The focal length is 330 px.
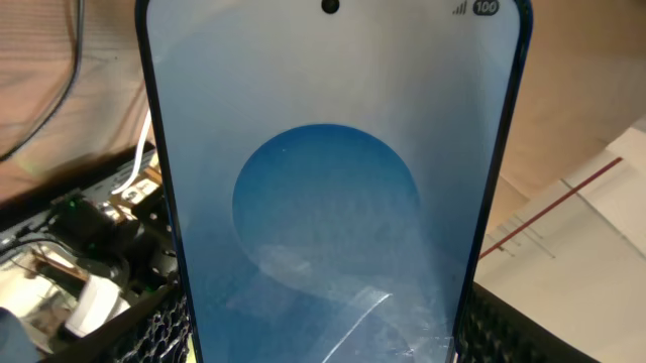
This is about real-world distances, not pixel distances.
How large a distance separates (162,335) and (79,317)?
0.611 meters

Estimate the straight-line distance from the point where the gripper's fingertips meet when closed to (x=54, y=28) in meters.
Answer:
0.357

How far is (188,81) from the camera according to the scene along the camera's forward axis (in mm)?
67

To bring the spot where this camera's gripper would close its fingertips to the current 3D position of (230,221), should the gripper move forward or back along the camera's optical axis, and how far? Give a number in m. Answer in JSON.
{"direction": "back", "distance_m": 0.017}

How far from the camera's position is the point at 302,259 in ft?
0.269

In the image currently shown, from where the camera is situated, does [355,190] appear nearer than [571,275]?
Yes

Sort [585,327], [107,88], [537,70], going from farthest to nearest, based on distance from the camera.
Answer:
[585,327] > [537,70] > [107,88]

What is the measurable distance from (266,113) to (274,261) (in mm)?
37

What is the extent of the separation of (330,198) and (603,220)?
3671 mm

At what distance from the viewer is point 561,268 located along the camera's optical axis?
292.7 cm

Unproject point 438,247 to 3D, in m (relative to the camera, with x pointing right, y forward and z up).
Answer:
(0.028, 0.080, -0.016)

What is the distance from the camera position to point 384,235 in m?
0.079

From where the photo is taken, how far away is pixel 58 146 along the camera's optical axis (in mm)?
410

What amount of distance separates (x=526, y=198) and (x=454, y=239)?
2.886 feet

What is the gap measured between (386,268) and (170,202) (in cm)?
5.5

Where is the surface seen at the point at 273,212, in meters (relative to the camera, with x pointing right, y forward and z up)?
(-0.012, 0.077, -0.007)

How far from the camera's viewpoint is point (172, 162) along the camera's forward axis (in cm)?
7.3

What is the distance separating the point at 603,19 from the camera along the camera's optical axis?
638mm

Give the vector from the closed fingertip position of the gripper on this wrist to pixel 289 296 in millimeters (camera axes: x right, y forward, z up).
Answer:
(-9, -9, 3)

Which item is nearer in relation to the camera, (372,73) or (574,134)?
(372,73)

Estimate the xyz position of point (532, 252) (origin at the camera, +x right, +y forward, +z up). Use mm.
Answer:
(2037, 3202, -696)

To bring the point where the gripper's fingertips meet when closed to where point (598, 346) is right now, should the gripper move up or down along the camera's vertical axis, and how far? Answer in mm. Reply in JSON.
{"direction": "down", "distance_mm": 1226}

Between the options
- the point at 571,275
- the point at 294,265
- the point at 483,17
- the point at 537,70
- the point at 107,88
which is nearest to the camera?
the point at 483,17

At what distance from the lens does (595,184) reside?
2952mm

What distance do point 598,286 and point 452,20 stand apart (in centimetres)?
349.9

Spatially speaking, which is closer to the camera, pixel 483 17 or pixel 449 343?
pixel 483 17

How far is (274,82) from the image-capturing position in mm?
67
